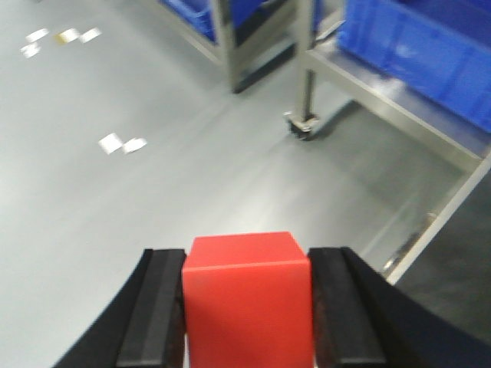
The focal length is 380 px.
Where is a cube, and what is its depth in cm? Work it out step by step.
Location: (250, 307)
Endpoints: (184, 303), (311, 299)
Size in pixels = √((311 − 184)² + (303 − 299)²) = 127 px
Actual size ≈ 3.7 cm
Depth = focal length × actual size ÷ size in pixels = 380 × 3.7 ÷ 127 = 11.1 cm
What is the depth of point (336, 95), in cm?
136.4
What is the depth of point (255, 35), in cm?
132.6
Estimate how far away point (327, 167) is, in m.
1.22
